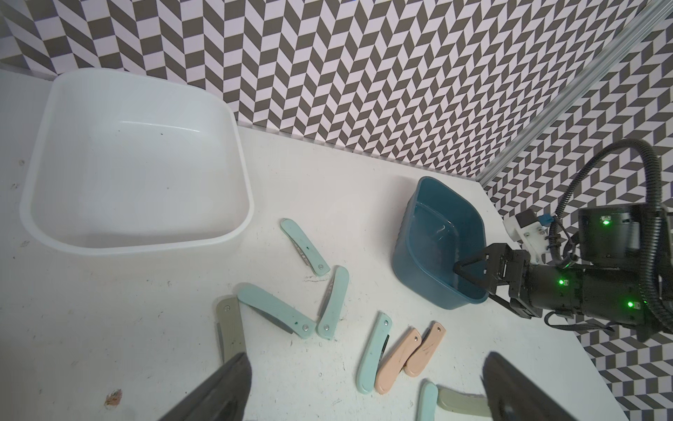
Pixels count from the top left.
From the camera, how far is pixel (517, 39)? Roughly is fine.
48cm.
What depth would a depth sensor at the camera report for pixel (619, 224)? Roughly is fine.
Depth: 24cm.
Next: depth of pixel (452, 332) minus depth of the white tub located at (239, 164). Roughly is fine.
I'd say 8cm.
Could you estimate how far pixel (231, 351) is from the camera? Roughly is fine.
It's roughly 24cm from the lens.
What is the depth value of pixel (213, 305)? Roughly is fine.
Roughly 26cm from the viewpoint.
